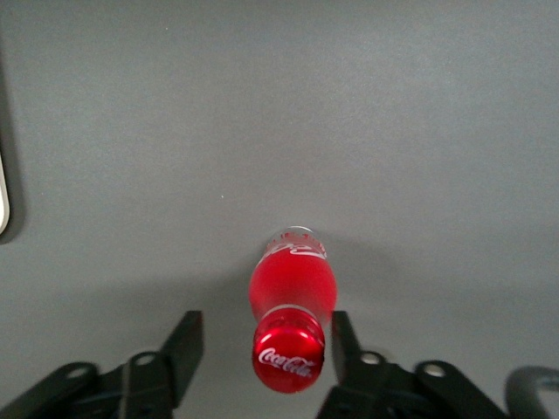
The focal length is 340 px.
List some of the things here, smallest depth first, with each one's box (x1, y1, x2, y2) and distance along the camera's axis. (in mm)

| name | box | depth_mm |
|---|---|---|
| red Coca-Cola bottle | [249, 227, 337, 393] | 170 |
| white object | [0, 156, 10, 233] | 296 |

